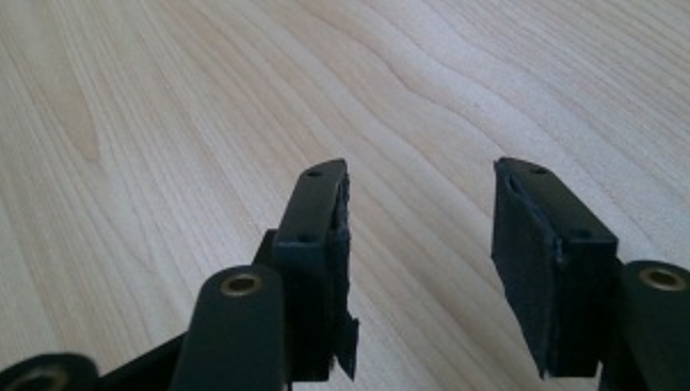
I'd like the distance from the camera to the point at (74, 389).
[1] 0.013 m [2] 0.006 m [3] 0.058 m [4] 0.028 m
3
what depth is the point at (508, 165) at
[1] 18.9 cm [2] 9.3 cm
2
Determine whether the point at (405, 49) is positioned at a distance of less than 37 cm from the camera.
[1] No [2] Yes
2
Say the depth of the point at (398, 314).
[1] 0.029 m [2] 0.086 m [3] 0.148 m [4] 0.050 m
3
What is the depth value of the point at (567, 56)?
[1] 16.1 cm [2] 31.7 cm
1
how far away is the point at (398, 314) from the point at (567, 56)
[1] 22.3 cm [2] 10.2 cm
2
